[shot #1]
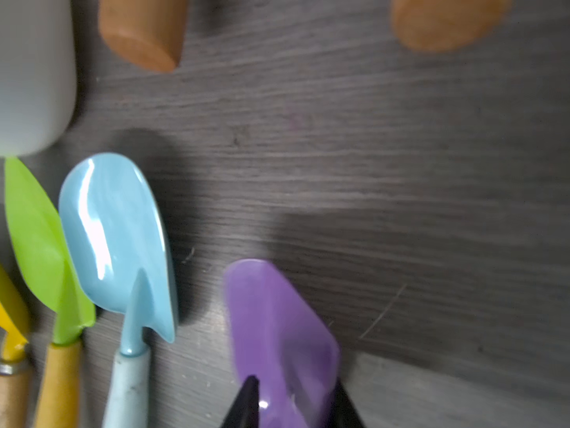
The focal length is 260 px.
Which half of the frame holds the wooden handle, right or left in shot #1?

left

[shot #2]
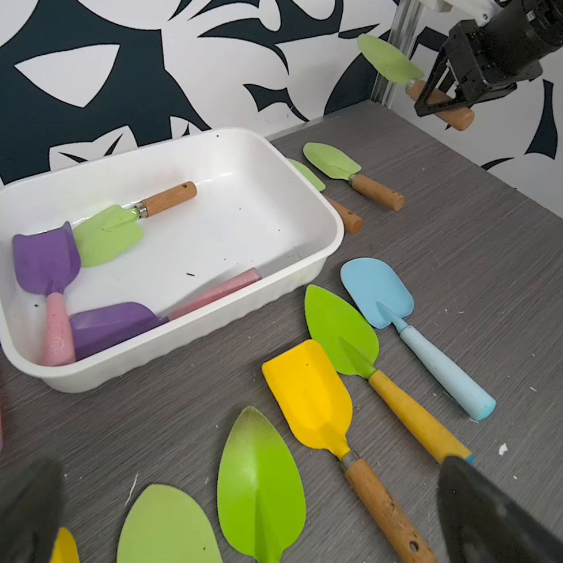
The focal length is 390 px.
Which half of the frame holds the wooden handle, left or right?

left

